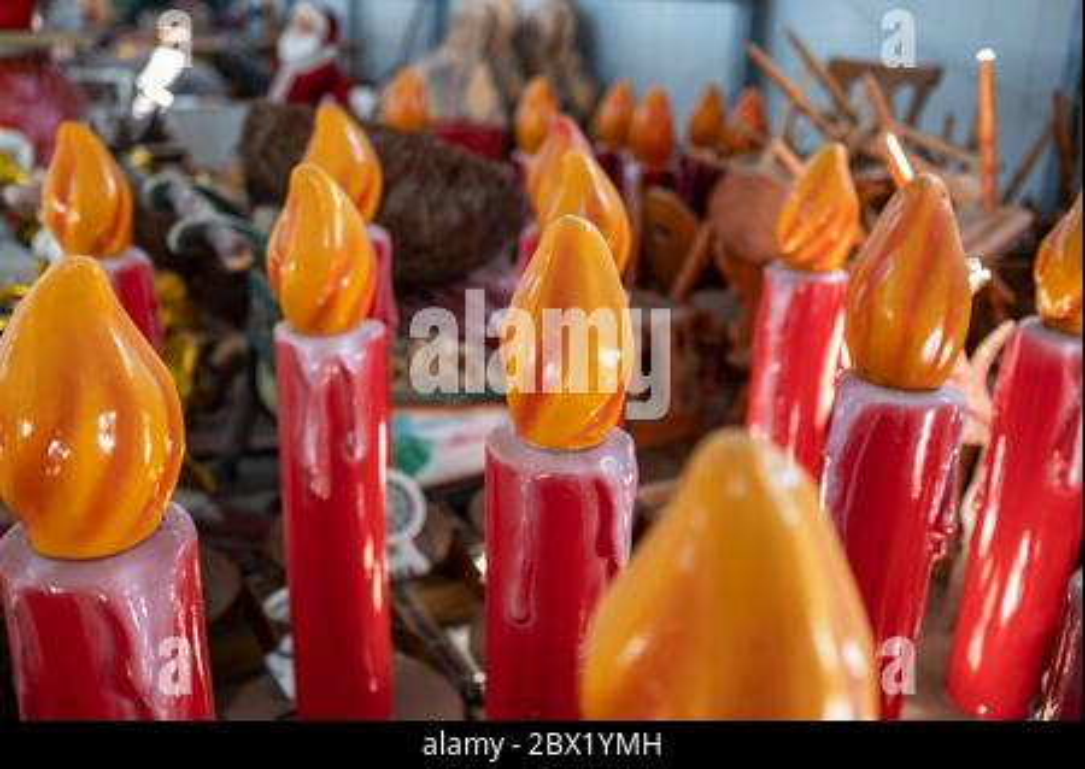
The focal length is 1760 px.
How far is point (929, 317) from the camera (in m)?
0.89
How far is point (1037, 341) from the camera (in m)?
0.98
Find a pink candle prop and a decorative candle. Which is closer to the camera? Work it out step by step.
Pink candle prop: at (550, 565), depth ≈ 87.5 cm
Decorative candle: at (331, 449), depth ≈ 106.8 cm
Comparison: 87.5 < 106.8
Closer to the camera: pink candle prop
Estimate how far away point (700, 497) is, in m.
0.63
